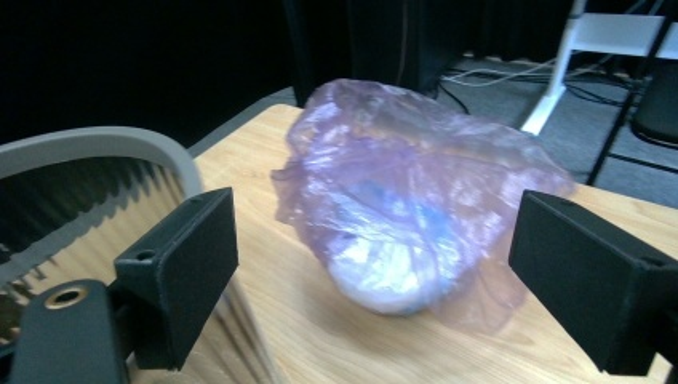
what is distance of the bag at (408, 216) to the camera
Approx. 31.3 centimeters

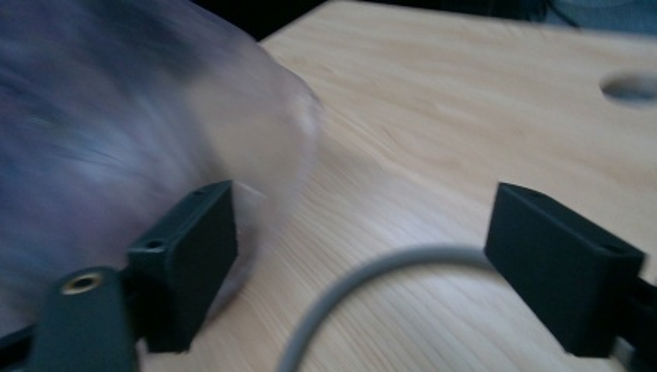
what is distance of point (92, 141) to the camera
Approx. 19.2 centimeters

